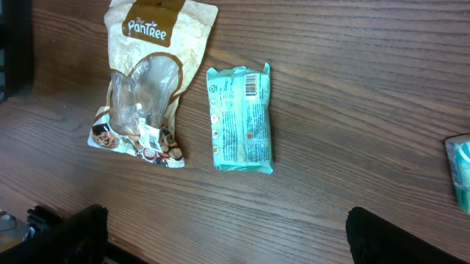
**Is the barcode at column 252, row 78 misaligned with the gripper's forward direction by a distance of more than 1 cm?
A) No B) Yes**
B

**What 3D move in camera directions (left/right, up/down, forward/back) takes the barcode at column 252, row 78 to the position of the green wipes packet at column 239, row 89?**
1.5 cm left, 1.2 cm down, 0.4 cm forward

